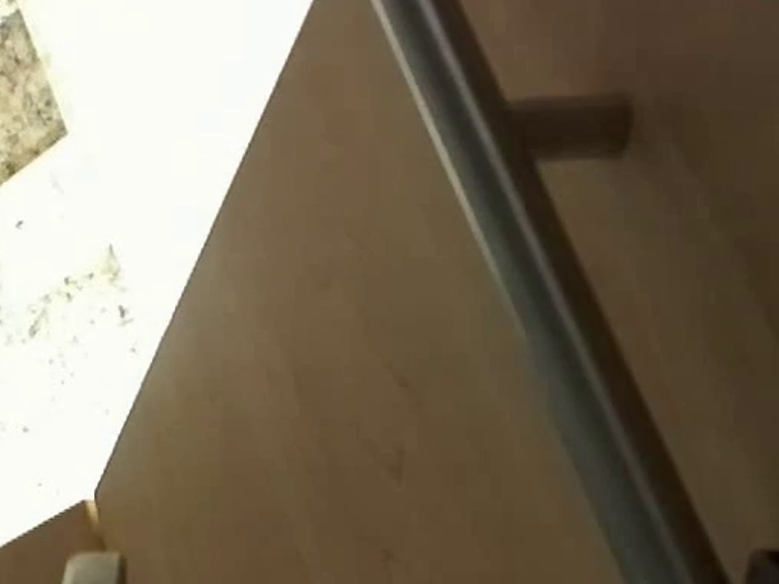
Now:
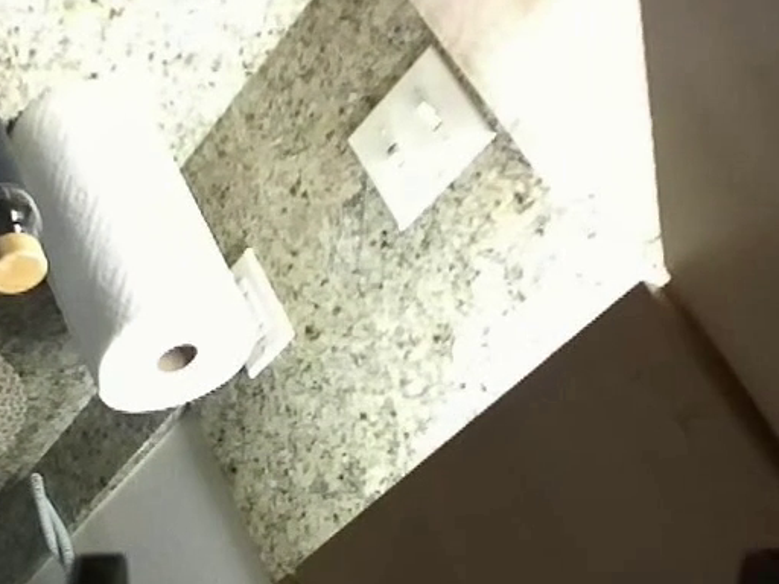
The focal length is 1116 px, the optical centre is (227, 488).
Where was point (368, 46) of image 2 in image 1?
[19, 111]
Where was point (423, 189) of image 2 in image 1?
[40, 275]
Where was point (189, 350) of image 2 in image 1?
out of view
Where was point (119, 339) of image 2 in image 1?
out of view
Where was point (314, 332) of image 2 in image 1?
out of view
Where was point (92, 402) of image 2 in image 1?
out of view
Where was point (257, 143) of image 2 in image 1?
out of view
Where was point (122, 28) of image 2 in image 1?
out of view
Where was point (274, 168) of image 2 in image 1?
out of view
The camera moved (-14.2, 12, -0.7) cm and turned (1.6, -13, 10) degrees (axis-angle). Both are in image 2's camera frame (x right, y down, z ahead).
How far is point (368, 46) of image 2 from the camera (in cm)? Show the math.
Same point in image 1: (19, 111)
Lens distortion: small
With the camera's turn undone = (19, 111) rotated by (-1.6, 13, -10) degrees = (217, 172)
Parallax in x = 217 - 368 = -151 px
Pixels from centre = 217 - 227 = -10 px
Depth = (focal length × move right - pixels from centre × move ahead) / parallax = (1116 × (-14.2) - (-10) × (-0.7)) / (-151) = (-15847.2 - 7) / (-151) = -15854.2 / (-151) = 105.0 cm
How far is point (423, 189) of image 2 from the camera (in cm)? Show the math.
Same point in image 1: (40, 275)
Lens distortion: small
With the camera's turn undone = (40, 275) rotated by (-1.6, 13, -10) degrees = (263, 323)
Parallax in x = 263 - 423 = -160 px
Pixels from centre = 263 - 227 = 36 px
Depth = (focal length × move right - pixels from centre × move ahead) / parallax = (1116 × (-14.2) - 36 × (-0.7)) / (-160) = (-15847.2 - (-25.2)) / (-160) = -15822 / (-160) = 98.9 cm
